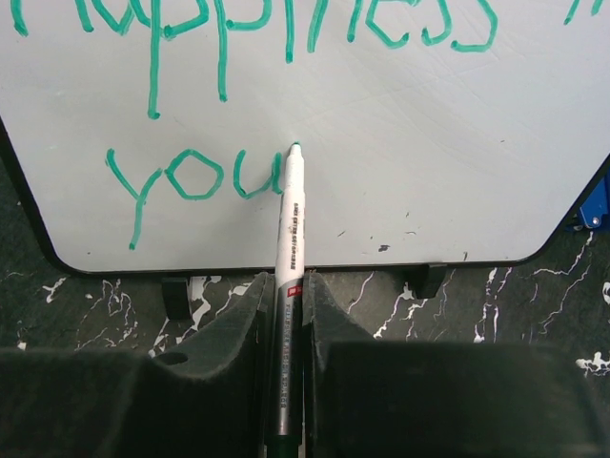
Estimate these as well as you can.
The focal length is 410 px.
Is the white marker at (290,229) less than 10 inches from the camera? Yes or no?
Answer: Yes.
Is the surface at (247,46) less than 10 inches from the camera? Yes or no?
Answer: Yes.
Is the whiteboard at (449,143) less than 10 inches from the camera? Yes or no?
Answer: Yes.
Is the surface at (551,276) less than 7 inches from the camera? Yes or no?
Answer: No.
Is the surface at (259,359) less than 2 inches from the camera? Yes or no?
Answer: No.
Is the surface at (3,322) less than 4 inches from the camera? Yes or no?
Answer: No.
